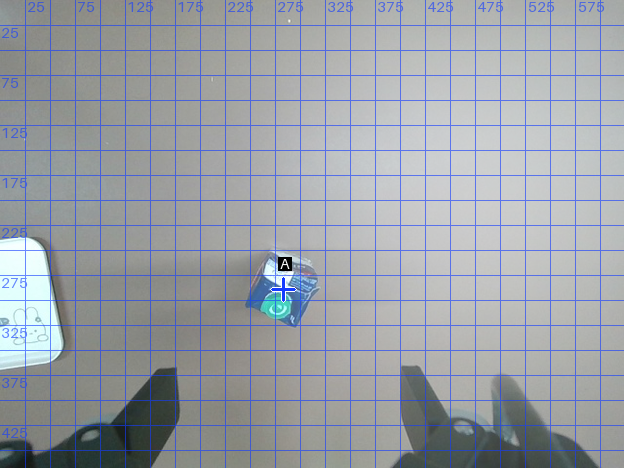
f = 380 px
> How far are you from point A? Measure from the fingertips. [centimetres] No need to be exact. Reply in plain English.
I'd put it at 28 centimeters.
